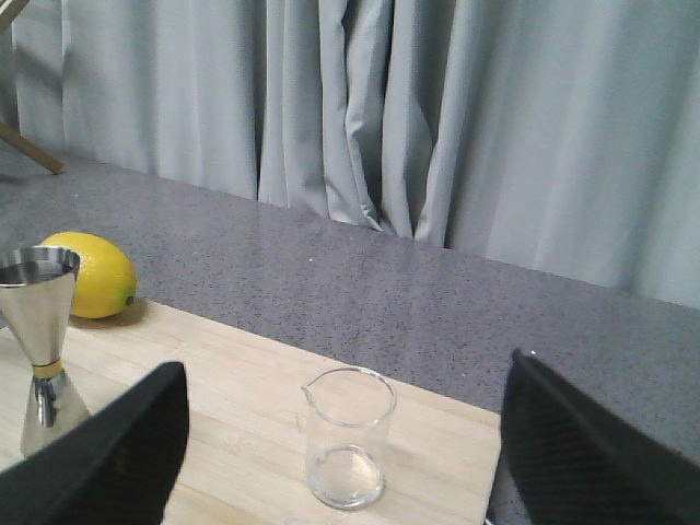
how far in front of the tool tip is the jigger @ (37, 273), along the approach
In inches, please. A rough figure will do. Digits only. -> 7
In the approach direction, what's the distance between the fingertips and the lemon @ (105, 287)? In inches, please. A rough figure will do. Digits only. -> 11
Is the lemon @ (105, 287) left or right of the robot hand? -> left
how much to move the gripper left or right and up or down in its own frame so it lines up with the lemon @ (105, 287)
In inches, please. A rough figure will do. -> 7 left, then 4 down
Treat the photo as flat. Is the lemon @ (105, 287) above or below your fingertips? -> above
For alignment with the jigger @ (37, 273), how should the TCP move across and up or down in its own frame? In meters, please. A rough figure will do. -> 0.17 left, then 0.04 down
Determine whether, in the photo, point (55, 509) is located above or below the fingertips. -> below
